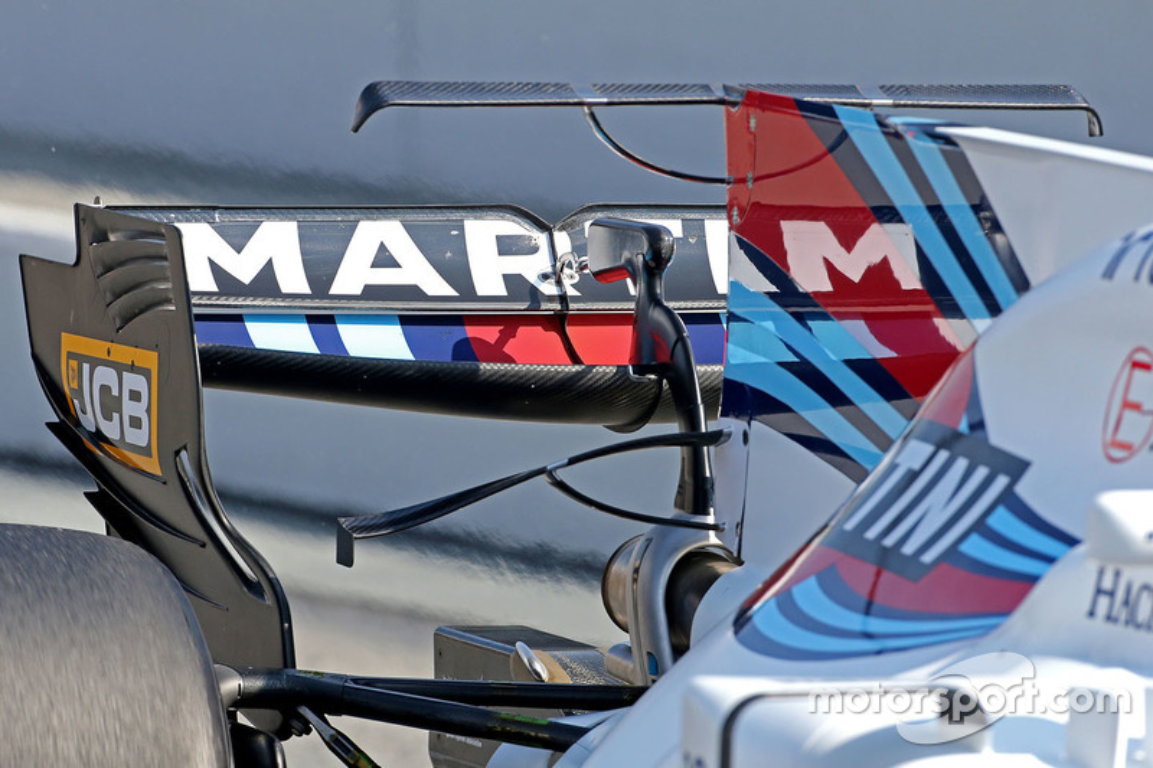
**How much distance separates the camera from the jcb logo sticker at pixel column 113, row 396?
1) 2.73 metres
2) 1.71 metres**
1

**From the camera, how far is the carbon fiber wing element at pixel column 715, row 98?
1) 1.14 metres
2) 2.48 metres
3) 1.68 metres**
2

**What's the spatial distance between the jcb logo sticker at pixel column 113, row 396 and the carbon fiber wing element at pixel column 715, row 98?
1) 0.86 metres
2) 0.39 metres**
1

